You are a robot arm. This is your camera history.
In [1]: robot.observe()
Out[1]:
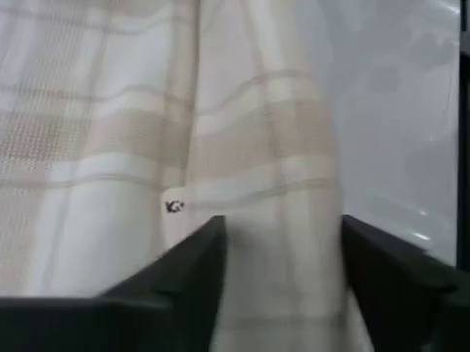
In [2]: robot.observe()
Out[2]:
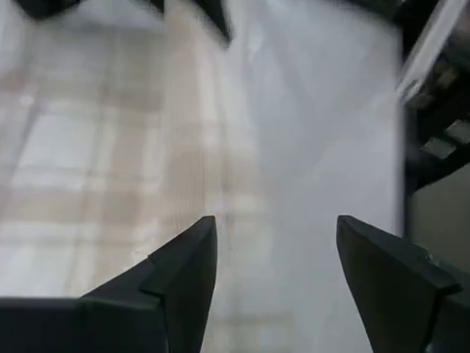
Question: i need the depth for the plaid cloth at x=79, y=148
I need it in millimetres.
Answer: 194 millimetres

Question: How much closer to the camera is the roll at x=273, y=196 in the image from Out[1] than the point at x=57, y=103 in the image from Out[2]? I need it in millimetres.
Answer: 99 millimetres

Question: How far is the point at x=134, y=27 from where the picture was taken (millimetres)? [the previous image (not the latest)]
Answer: 160 millimetres

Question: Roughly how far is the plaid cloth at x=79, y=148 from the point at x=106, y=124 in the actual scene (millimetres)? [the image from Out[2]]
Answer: 24 millimetres

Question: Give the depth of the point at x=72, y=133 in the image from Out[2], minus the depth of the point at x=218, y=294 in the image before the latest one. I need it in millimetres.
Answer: 103 millimetres

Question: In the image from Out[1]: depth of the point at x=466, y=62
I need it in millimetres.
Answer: 235 millimetres

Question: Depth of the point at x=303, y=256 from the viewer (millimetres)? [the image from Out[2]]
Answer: 203 millimetres

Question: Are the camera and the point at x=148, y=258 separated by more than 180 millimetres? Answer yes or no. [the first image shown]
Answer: no

